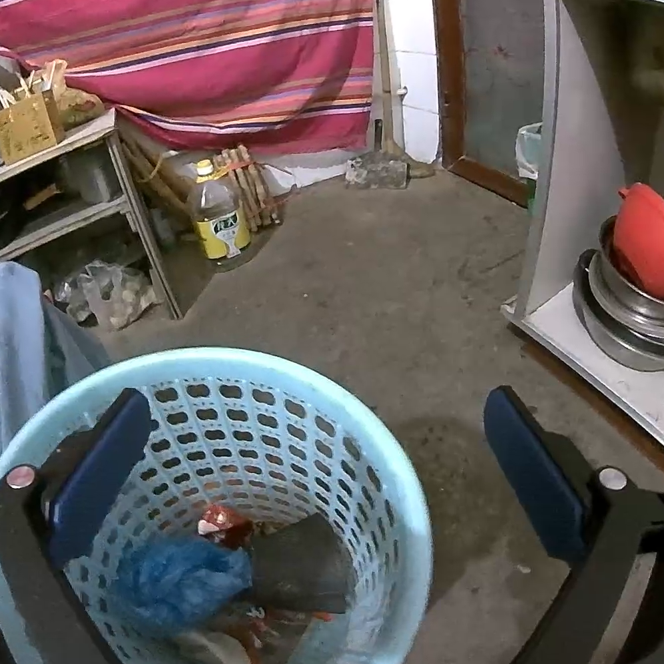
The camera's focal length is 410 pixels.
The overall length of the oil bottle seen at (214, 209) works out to 33.7 cm.
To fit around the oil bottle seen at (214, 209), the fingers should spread 14.8 cm.
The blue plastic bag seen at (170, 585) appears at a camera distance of 22.0 cm.
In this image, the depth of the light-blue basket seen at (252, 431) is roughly 28.3 cm.
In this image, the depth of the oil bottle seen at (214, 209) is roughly 117.6 cm.
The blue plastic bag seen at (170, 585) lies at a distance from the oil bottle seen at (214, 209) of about 106.1 cm.
